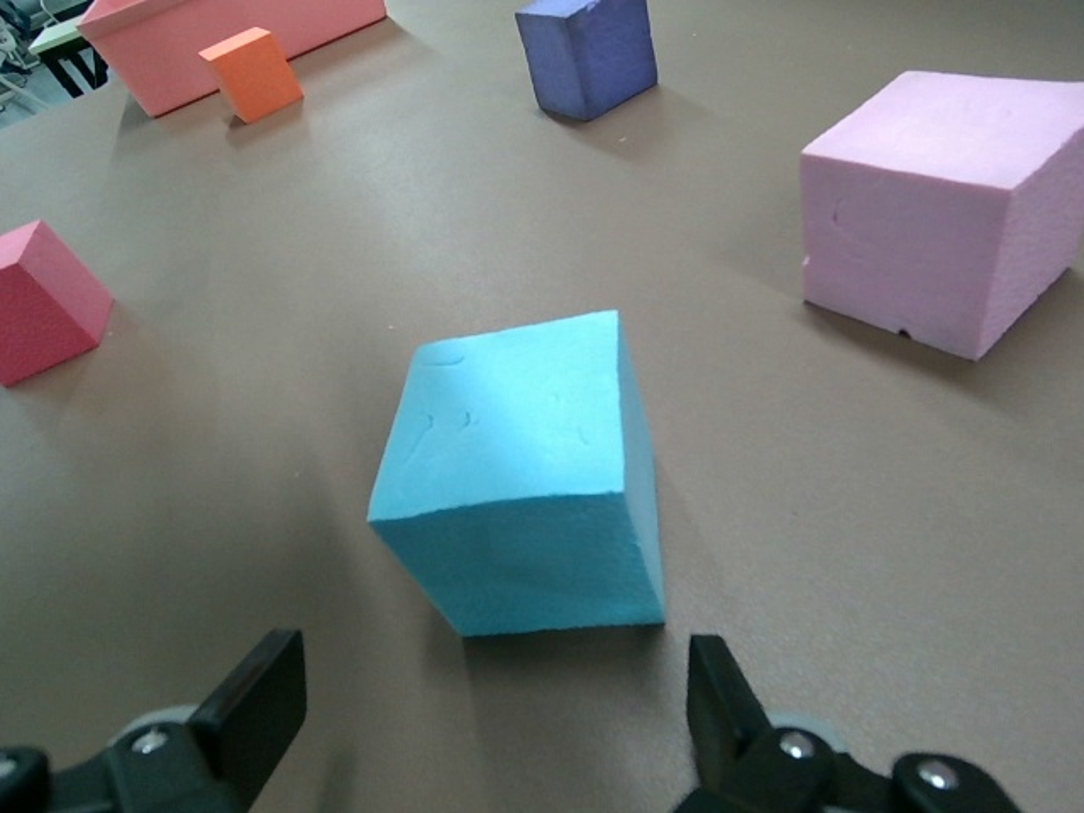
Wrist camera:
* **the block at pixel (514, 500)/the purple cube at pixel (588, 49) closer to camera:** The block
* **grip width for the orange cube at pixel (249, 66):** 66 mm
* **spatial distance the orange cube at pixel (249, 66) to the purple cube at pixel (588, 49):** 385 mm
